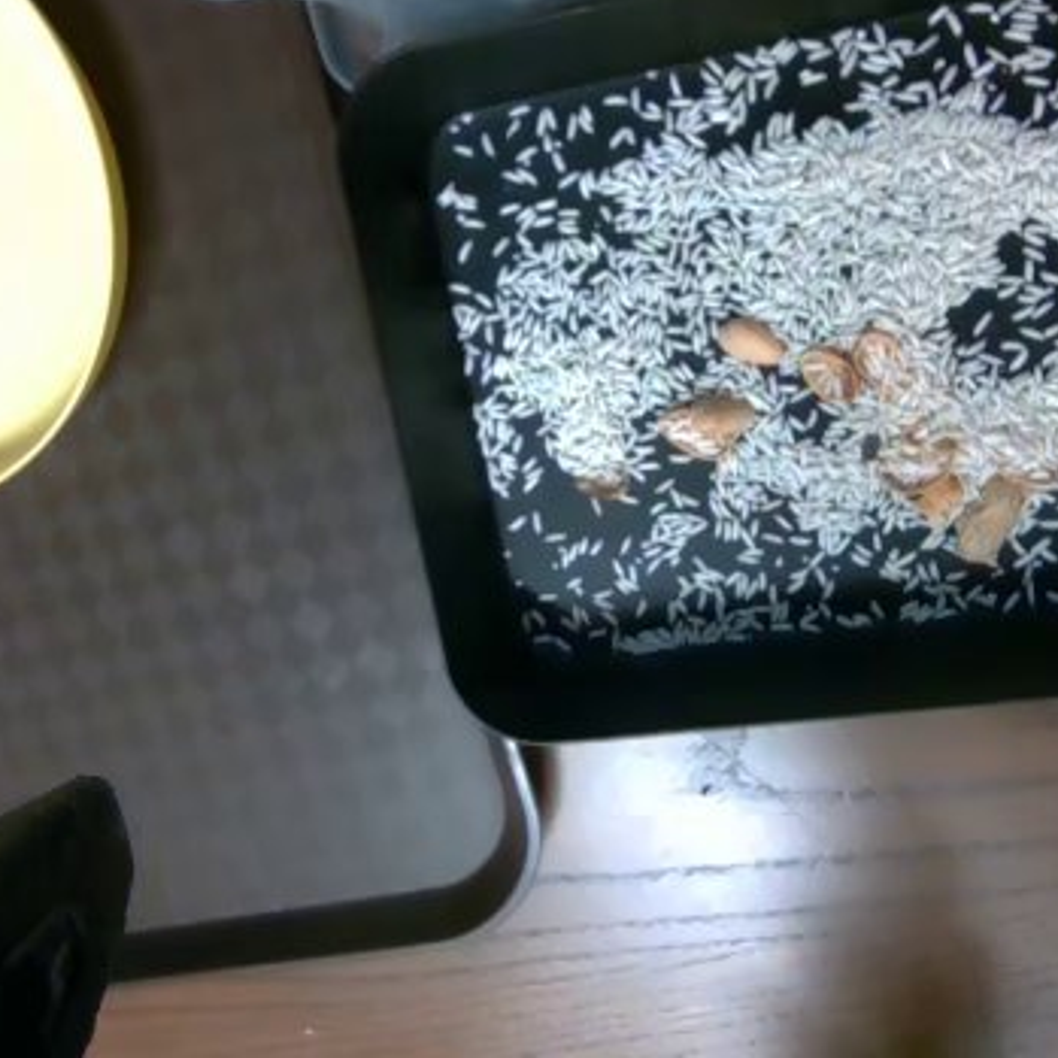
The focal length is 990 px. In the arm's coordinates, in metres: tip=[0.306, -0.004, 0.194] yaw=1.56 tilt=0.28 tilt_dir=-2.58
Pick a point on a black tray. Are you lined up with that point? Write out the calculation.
Black tray: pixel (914, 686)
Where the gripper would land: (708, 492)
Offset right in the image ≈ 0.060 m
Offset up in the image ≈ -0.049 m
Image right, in the arm's axes = (cos(yaw), sin(yaw)) = (cos(1.56), sin(1.56)) = (0.011, 1.000)
Image up, in the arm's axes = (-sin(yaw), cos(yaw)) = (-1.000, 0.011)
Move = offset right × image right + offset up × image up = 0.060 × (0.011, 1.000) + (-0.049) × (-1.000, 0.011) = (0.050, 0.059) m
New position = tip + move = (0.306, -0.004) + (0.050, 0.059) = (0.356, 0.055) m
Distance to move = √(0.050² + 0.059²) = 0.077 m
Lined up (within 0.02 m)? 0.077 ≥ 0.02, so no
